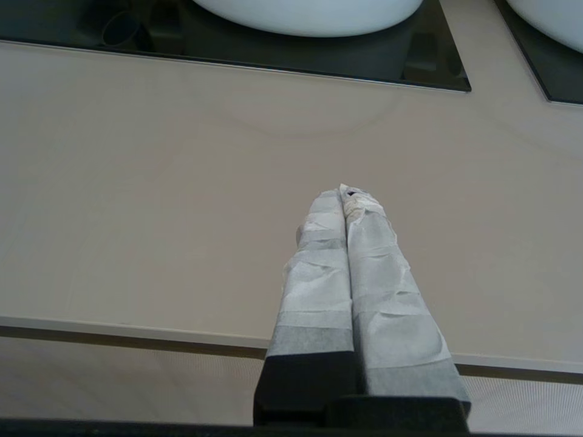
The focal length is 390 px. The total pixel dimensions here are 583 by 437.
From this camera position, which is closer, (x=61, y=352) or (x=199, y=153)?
(x=61, y=352)

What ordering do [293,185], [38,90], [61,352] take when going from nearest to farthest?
[61,352] < [293,185] < [38,90]

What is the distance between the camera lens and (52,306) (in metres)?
0.244

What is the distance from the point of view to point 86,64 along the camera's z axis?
39.1 centimetres

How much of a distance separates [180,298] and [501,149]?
0.298 m

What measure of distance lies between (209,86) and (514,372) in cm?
34.2

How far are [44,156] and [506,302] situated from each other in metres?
0.362

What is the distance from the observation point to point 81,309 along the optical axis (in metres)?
0.243

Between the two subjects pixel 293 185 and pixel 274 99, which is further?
pixel 274 99

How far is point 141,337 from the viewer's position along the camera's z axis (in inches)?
9.27

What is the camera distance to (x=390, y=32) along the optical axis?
1.467ft

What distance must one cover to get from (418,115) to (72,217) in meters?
0.304

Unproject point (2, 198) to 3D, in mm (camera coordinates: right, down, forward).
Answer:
(-209, -15, 292)

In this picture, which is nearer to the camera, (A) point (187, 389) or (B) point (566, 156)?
(A) point (187, 389)

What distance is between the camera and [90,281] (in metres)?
0.255

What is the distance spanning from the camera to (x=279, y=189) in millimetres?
306

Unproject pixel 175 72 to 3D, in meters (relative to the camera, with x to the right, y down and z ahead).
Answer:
(-0.113, -0.143, 0.389)

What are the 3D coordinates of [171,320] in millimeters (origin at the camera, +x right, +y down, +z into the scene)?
(-73, 62, 241)

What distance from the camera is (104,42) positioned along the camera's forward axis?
41.2 centimetres

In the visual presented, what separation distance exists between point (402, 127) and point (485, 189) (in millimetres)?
92

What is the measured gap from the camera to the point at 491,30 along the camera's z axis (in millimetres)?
468

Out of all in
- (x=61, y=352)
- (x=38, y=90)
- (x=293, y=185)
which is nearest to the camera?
(x=61, y=352)

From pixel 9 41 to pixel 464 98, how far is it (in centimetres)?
46.4
